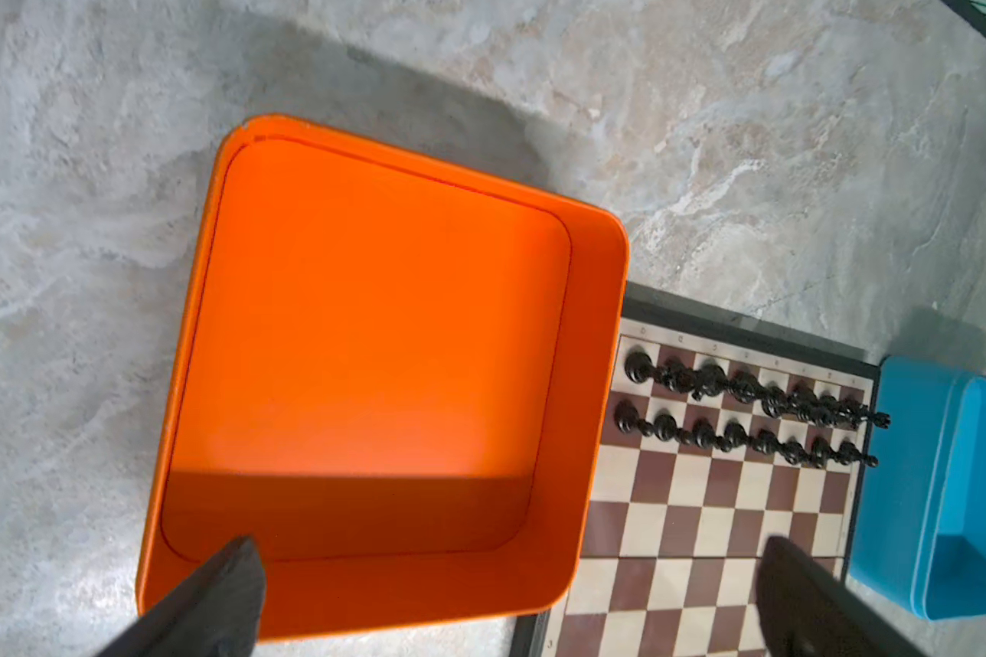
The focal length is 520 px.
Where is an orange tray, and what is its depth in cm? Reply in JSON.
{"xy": [404, 313], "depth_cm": 26.6}
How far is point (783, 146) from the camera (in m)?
0.386
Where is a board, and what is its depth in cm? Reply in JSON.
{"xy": [654, 612], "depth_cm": 33.0}
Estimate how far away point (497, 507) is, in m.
0.293
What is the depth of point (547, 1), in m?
0.297
